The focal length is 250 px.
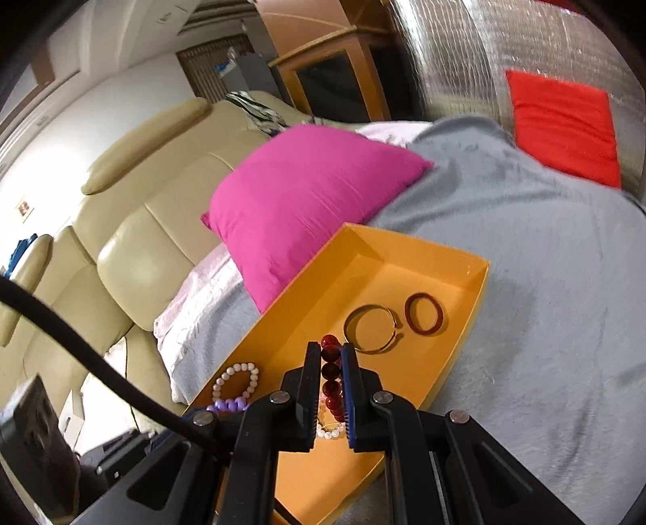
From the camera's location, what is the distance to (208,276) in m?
0.524

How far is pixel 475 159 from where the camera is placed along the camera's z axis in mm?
418

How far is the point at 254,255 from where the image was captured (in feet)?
1.157

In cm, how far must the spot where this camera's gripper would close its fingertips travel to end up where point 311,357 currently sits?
2.4

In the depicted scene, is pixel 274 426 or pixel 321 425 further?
pixel 321 425

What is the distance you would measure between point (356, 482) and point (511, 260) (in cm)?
33.4

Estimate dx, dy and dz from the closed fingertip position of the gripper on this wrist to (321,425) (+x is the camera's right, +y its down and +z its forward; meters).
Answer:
(-0.007, 0.111, 0.100)

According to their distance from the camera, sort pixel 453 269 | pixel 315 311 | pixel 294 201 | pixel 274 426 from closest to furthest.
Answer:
pixel 274 426
pixel 453 269
pixel 315 311
pixel 294 201

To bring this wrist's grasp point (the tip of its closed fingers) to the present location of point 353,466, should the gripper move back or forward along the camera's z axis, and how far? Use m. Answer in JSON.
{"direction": "forward", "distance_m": 0.062}

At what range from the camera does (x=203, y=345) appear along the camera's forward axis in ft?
1.233

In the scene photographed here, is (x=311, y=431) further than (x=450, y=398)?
No

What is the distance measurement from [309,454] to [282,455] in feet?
0.105

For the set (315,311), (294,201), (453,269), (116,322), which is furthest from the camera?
(116,322)

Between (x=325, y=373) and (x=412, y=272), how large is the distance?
235 mm

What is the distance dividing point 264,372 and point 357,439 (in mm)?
259

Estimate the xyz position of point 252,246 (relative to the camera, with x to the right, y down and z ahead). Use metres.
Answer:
(-0.112, -0.057, 0.358)

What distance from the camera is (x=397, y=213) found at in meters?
0.387

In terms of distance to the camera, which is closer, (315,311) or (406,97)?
(315,311)

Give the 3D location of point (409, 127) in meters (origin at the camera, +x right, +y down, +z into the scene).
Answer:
(0.229, -0.438, 0.565)

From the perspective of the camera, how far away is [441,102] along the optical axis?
0.713 meters

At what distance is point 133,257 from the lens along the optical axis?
48.4 centimetres

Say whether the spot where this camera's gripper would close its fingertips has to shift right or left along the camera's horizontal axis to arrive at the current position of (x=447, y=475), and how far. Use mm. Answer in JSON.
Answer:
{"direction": "right", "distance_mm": 33}

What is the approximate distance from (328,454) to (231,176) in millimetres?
517

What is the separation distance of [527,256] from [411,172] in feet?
0.826

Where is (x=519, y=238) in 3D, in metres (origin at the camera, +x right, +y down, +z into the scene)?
(0.295, -0.071, 0.294)

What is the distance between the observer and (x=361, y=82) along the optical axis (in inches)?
25.89

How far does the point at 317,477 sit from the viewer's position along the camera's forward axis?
0.194 meters
